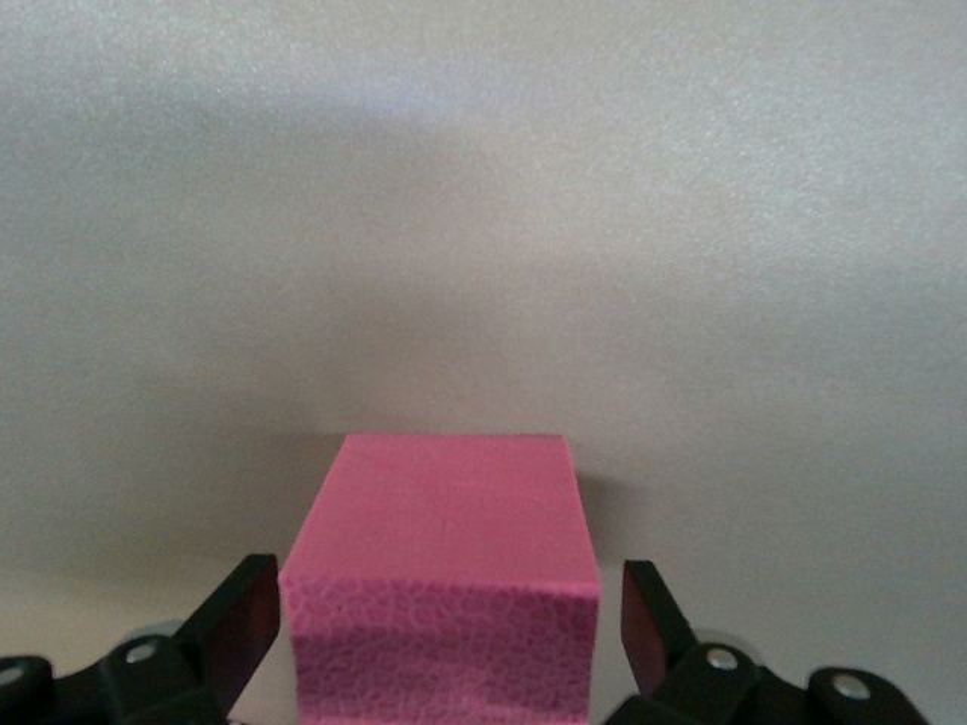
Is the hot pink block at pixel [438, 589] less than 3.3 centimeters from the gripper's fingertips?
Options: No | Yes
Answer: No
